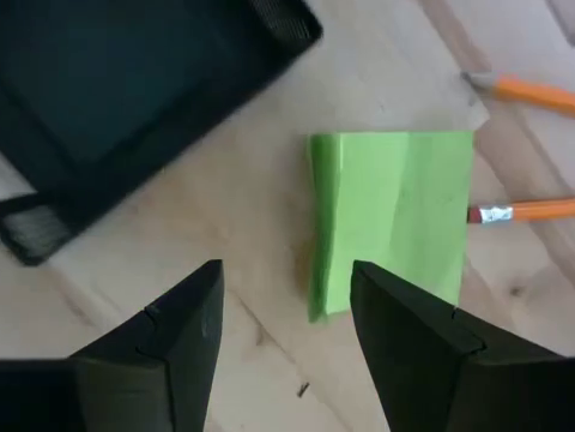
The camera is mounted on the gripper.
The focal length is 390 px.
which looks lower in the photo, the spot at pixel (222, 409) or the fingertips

The spot at pixel (222, 409)

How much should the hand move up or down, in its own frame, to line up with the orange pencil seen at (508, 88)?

Up by 4.8 cm

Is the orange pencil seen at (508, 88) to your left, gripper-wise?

No

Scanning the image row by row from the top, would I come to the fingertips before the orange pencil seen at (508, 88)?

No

